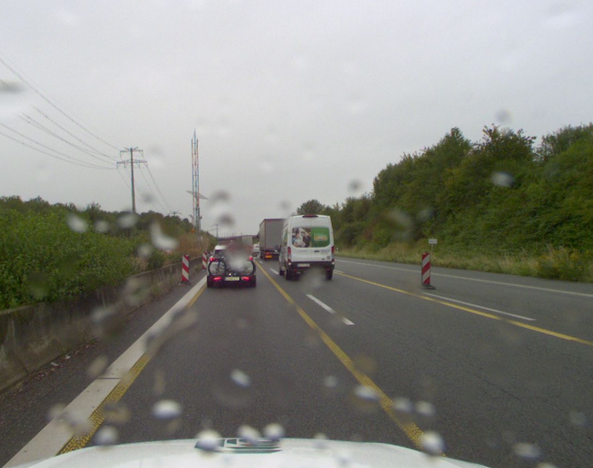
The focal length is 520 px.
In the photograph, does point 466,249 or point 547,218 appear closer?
point 547,218

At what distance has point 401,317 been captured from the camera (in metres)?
10.9

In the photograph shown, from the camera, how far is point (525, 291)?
643 inches

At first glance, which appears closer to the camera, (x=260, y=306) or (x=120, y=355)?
(x=120, y=355)

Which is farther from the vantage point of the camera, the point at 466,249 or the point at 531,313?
the point at 466,249

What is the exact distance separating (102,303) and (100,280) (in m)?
1.41

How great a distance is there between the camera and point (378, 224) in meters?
70.0

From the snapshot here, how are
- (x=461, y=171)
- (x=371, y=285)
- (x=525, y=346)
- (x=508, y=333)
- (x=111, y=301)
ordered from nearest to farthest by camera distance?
(x=525, y=346)
(x=508, y=333)
(x=111, y=301)
(x=371, y=285)
(x=461, y=171)

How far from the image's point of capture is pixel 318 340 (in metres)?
8.30

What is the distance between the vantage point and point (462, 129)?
52.7 m

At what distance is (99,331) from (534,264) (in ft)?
69.7

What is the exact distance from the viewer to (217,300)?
1435 cm

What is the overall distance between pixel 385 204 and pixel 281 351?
6845cm

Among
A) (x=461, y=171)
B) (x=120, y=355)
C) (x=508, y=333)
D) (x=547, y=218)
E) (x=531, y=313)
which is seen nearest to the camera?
(x=120, y=355)

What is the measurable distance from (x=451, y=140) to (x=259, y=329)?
154 feet

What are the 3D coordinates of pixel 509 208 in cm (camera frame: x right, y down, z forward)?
(1329, -163, 3511)

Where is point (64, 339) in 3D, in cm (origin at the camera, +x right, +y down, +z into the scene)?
(-340, 152, 717)

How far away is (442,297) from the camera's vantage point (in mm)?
14745

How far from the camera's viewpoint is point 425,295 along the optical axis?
15.4 meters

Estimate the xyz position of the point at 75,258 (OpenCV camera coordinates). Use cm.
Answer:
(-363, 40, 806)

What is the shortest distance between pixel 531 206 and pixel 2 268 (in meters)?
32.1

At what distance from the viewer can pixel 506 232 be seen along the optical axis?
113 feet

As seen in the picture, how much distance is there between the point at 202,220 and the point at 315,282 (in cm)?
2925
